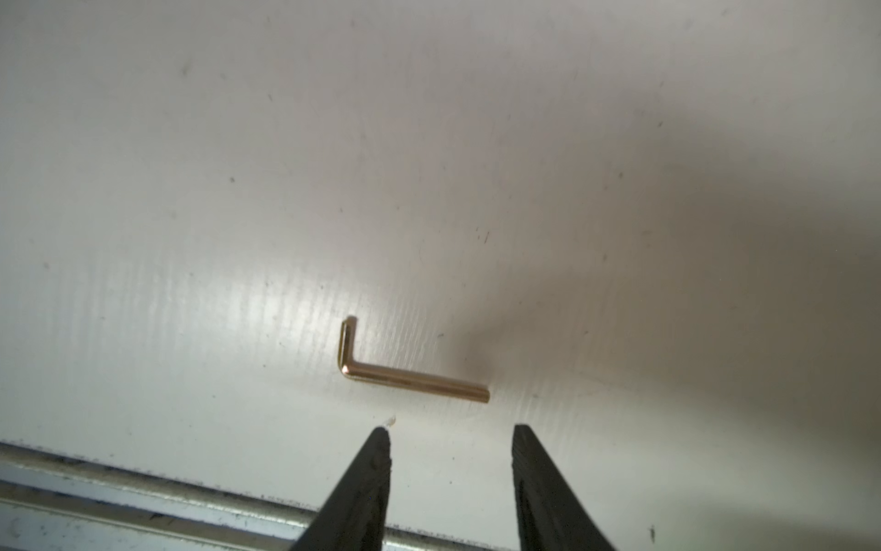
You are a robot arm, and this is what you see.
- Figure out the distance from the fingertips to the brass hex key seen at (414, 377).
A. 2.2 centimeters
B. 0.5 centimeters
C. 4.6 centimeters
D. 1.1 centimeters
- C.
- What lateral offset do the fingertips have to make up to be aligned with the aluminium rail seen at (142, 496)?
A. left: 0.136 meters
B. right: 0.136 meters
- A.
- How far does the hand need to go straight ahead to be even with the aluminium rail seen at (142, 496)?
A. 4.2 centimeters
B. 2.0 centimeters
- B.
